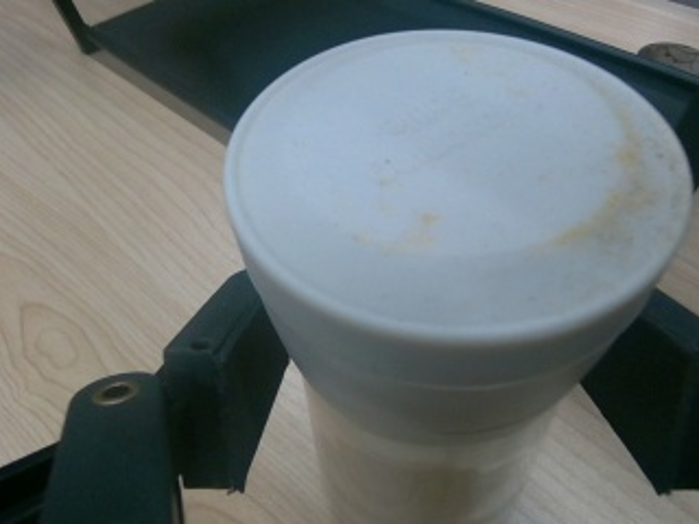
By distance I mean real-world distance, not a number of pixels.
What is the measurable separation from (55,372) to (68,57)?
21.5 centimetres

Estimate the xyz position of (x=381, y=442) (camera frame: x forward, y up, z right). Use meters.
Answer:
(0.069, -0.026, 0.005)

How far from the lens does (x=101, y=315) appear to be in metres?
0.171

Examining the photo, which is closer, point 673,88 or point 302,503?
point 302,503

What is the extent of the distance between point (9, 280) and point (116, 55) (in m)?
0.161

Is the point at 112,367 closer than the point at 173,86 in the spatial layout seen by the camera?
Yes

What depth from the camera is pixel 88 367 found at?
15.8 centimetres

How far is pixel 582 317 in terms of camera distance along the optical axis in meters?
0.048

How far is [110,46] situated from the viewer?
0.286 metres

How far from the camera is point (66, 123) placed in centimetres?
24.6

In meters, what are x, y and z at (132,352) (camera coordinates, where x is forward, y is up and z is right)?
(0.160, -0.030, -0.070)

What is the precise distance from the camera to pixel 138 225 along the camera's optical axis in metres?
0.196

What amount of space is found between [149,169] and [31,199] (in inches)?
1.92

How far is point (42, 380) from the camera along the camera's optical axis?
6.18 inches

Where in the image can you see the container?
[455,186]

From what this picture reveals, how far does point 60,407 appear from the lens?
0.151 m

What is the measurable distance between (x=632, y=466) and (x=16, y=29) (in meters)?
0.402

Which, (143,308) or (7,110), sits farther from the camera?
(7,110)
